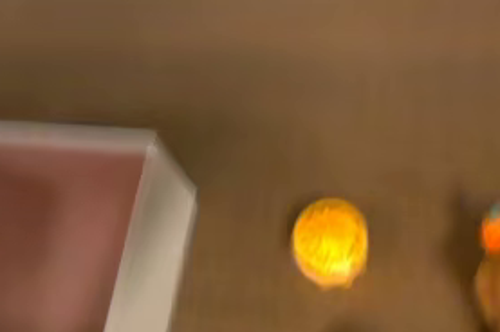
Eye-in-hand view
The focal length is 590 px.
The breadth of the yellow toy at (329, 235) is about 2.0 inches.
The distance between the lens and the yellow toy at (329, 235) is 16.0 inches.
